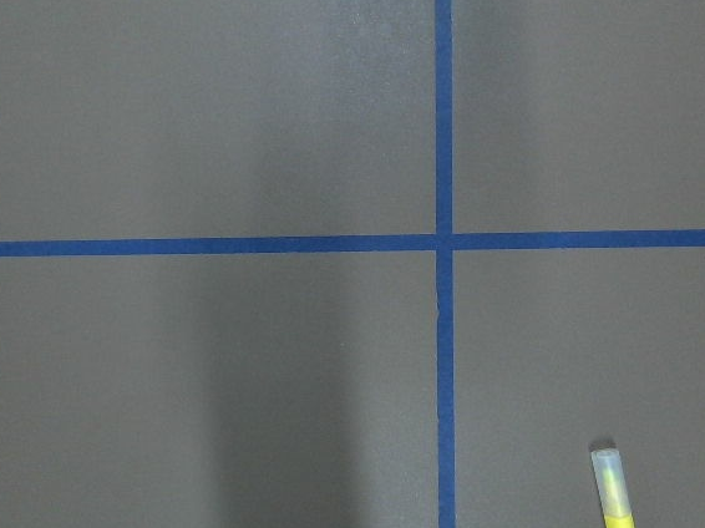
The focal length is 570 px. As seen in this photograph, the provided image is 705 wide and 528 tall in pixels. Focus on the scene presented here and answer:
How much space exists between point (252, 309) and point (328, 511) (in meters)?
0.134

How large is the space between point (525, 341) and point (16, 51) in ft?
1.238

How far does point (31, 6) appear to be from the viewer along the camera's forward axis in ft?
1.234

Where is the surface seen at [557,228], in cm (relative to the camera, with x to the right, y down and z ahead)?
(12.3, -2.1, 34.9)

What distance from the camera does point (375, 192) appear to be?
35.7cm

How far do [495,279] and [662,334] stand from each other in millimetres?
102

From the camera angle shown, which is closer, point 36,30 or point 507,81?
point 507,81

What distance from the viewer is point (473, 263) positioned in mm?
352

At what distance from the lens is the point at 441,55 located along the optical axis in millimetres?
356

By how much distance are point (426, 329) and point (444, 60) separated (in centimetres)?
16.6

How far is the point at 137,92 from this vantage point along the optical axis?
369 millimetres

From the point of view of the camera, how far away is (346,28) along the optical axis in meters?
0.361

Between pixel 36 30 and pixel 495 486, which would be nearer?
pixel 495 486

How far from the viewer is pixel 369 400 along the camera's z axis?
0.354 meters

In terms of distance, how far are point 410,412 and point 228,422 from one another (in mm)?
114

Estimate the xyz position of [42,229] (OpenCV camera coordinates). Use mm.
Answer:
(-202, -22, 371)

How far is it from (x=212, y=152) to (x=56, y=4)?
0.146 meters

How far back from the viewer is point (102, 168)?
1.213 ft

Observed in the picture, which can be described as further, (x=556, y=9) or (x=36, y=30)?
(x=36, y=30)

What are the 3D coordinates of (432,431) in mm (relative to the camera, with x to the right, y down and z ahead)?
(49, 102, 351)

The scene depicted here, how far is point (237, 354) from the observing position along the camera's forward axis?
1.184 feet
